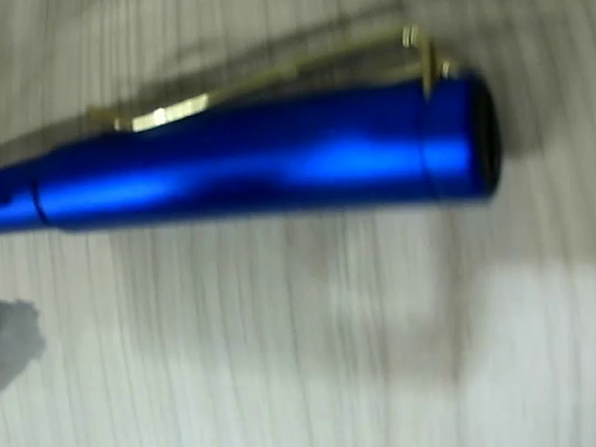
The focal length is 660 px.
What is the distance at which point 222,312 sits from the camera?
8.3 centimetres

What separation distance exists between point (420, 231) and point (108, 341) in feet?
0.174

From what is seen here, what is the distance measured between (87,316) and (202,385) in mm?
25

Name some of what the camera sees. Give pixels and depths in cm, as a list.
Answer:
- wooden table (294, 381): 7.7 cm
- blue pen (262, 169): 6.6 cm

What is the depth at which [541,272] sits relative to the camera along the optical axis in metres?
0.061

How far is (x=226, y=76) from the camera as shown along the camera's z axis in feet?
0.270

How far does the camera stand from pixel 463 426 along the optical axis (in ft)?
0.215

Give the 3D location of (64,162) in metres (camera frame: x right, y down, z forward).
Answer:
(-0.032, -0.009, 0.084)

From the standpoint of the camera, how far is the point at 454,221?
0.066 metres

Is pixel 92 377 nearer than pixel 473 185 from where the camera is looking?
No

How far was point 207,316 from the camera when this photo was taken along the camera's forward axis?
84 millimetres

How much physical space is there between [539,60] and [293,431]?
52 mm

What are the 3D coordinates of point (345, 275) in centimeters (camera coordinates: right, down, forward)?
(0.5, 0.6, 7.3)

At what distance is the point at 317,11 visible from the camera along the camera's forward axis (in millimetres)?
75

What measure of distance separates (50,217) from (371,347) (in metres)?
0.048

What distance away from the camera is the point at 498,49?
0.063 m

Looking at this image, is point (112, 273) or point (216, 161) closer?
point (216, 161)

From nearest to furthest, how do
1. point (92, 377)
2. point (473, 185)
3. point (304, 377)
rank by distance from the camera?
point (473, 185)
point (304, 377)
point (92, 377)
